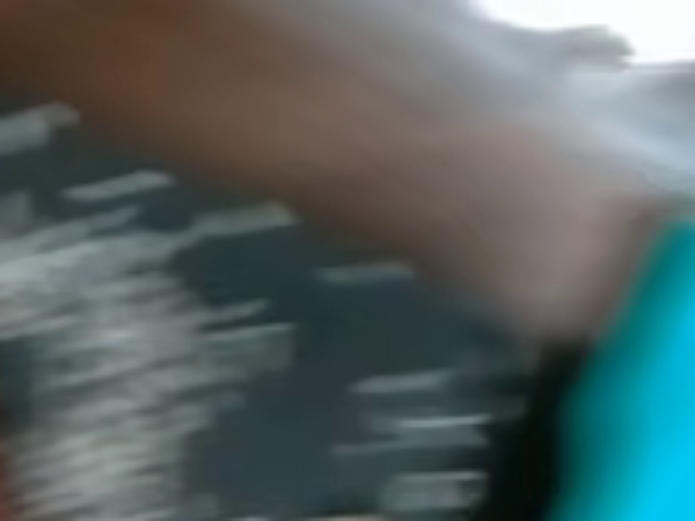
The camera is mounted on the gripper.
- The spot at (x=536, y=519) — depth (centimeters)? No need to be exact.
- Roughly 22 centimeters.
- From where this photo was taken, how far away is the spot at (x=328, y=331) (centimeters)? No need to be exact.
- Roughly 21 centimeters.
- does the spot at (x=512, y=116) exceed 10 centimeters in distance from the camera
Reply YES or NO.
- YES.
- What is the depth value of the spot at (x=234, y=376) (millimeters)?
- Roughly 217 millimeters.
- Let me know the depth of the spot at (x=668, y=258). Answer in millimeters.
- Roughly 212 millimeters.
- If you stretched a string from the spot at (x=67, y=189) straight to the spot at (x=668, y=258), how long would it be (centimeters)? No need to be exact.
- Roughly 11 centimeters.
